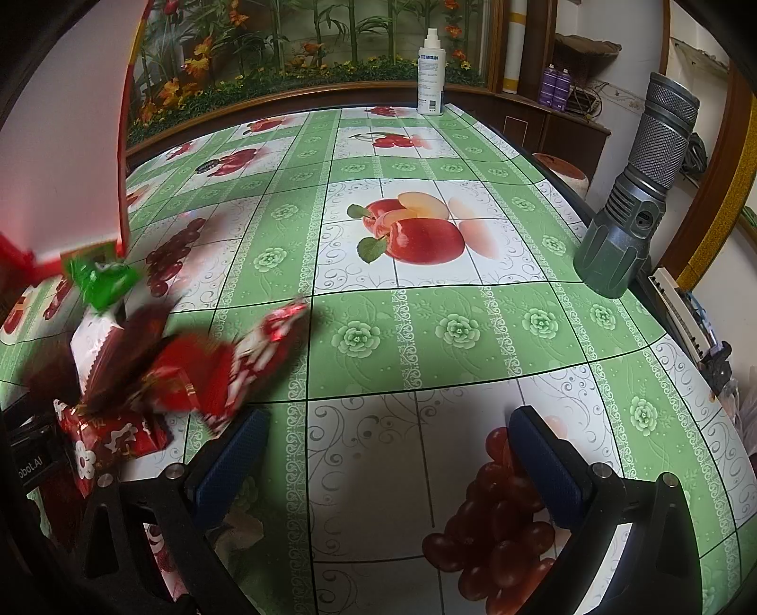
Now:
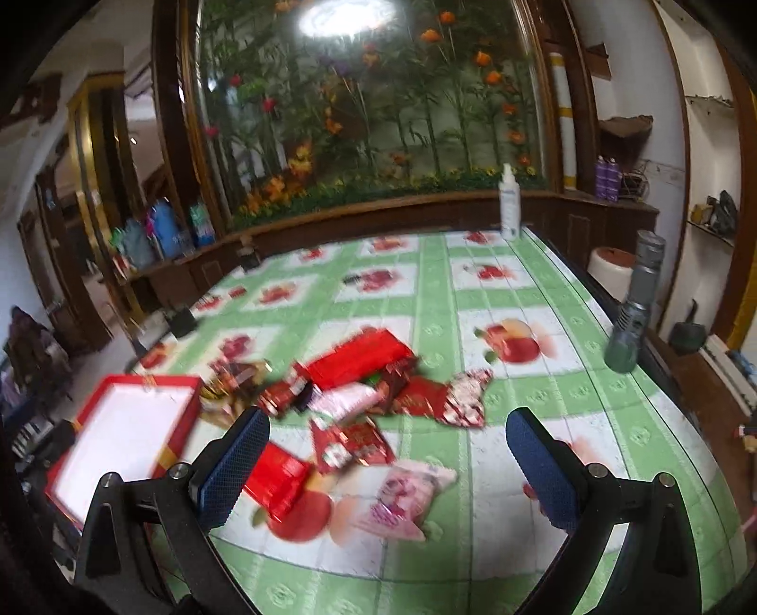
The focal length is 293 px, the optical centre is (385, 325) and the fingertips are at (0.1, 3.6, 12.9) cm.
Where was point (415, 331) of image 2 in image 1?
[256, 216]
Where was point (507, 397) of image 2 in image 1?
[393, 329]
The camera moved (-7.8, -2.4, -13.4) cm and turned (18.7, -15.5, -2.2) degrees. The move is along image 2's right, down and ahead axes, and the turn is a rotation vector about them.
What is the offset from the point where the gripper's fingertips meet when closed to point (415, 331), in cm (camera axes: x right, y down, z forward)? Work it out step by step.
Same point in image 1: (256, 216)
Lens distortion: too large to triangulate
Depth ≈ 37.5 cm
Right of the camera = (x − centre x) × depth ÷ focal length = (415 − 385) × 37.5 ÷ 293 = 3.8 cm
Down from the camera = (y − centre y) × depth ÷ focal length = (331 − 325) × 37.5 ÷ 293 = 0.8 cm
From the fingertips = (right, down, depth) − fingertips = (3.8, 0.8, 37.5) − (0.1, 3.6, 12.9) = (3.7, -2.8, 24.6) cm
If I closed now, would that point be between the fingertips? no
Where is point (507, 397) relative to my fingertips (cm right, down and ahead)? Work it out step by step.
Same point in image 1: (393, 329)
Lens distortion: too large to triangulate
Depth ≈ 26.0 cm
Right of the camera ≈ 11.7 cm
Down from the camera ≈ 6.9 cm
From the fingertips = (right, down, depth) − fingertips = (11.7, 6.9, 26.0) − (0.1, 3.6, 12.9) = (11.6, 3.3, 13.1) cm
If I closed now, would that point be between the fingertips? no
